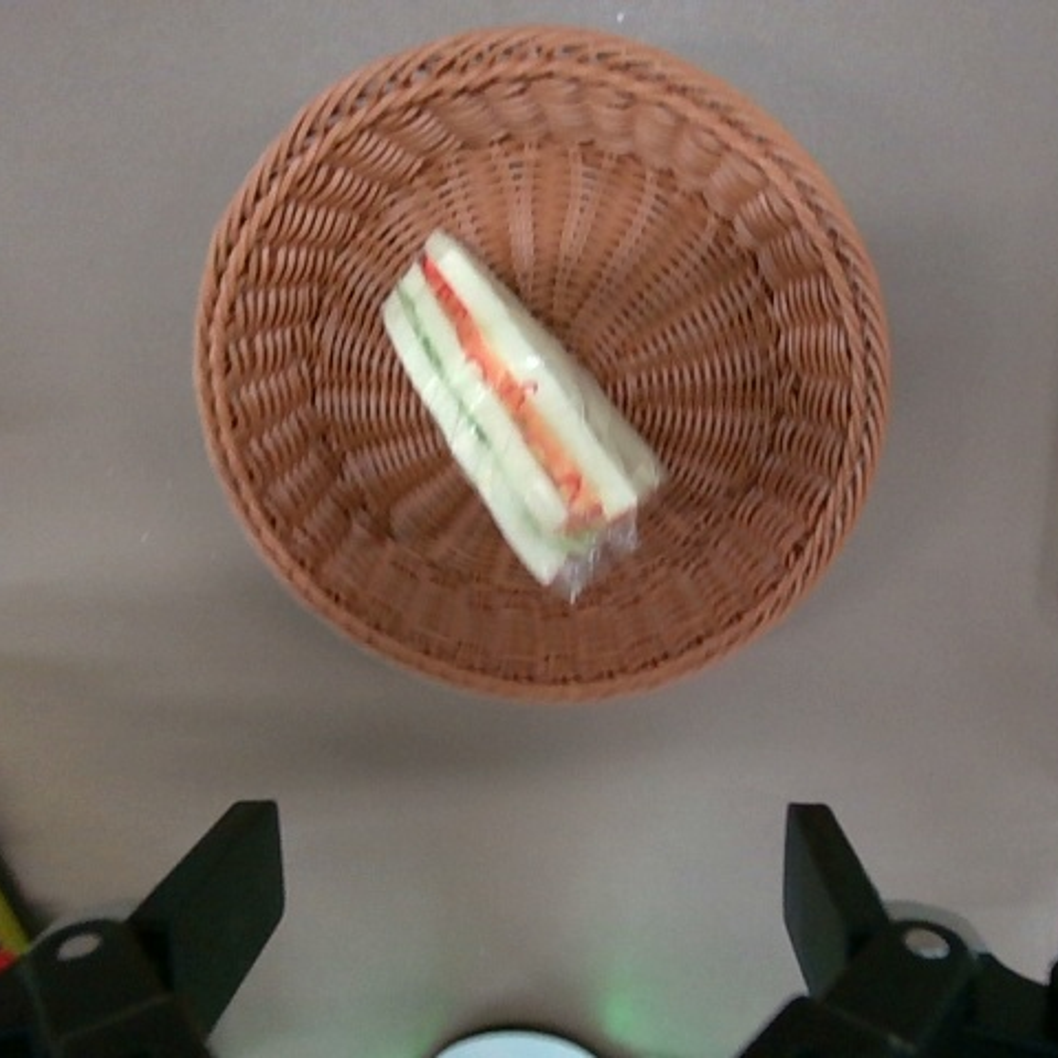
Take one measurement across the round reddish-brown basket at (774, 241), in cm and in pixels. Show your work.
Actual span ≈ 28.4 cm
Edge pixels: (195, 364), (887, 364)
Span in pixels = 887 − 195 = 692 px
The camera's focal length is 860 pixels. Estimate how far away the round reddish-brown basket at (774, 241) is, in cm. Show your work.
Depth = focal length × actual span ÷ span in pixels = 860 × 28.4 ÷ 692 = 35.3 cm
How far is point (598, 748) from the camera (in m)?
0.510
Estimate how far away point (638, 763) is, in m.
0.515
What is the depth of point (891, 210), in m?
0.376
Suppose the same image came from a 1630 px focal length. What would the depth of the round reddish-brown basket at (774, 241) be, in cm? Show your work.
Depth = focal length × actual span ÷ span in pixels = 1630 × 28.4 ÷ 692 = 66.9 cm
